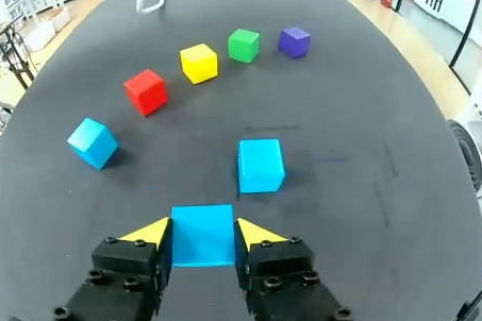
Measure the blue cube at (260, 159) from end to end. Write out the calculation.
Physical span ≈ 4.0 cm
Endpoints: (259, 139), (262, 192)
Span in the image = √((262 - 259)² + (192 - 139)²) = 53 px
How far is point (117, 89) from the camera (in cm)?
25.1
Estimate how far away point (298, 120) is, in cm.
21.0
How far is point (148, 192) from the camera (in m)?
0.174
